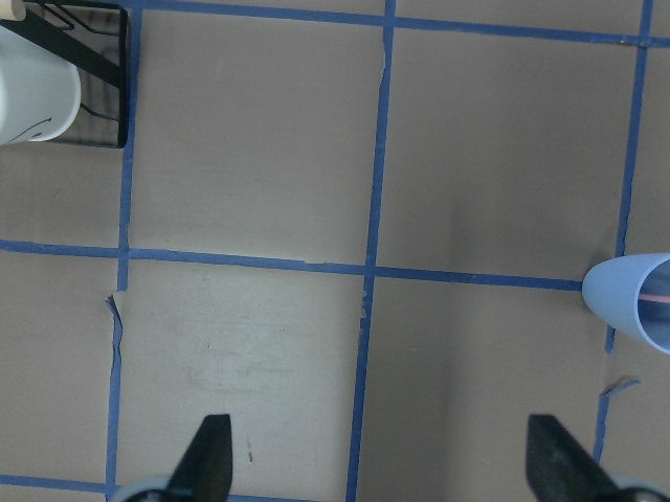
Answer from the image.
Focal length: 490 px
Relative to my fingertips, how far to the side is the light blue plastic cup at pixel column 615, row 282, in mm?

218 millimeters to the right

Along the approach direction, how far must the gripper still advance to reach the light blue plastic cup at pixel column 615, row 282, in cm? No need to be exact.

25 centimeters

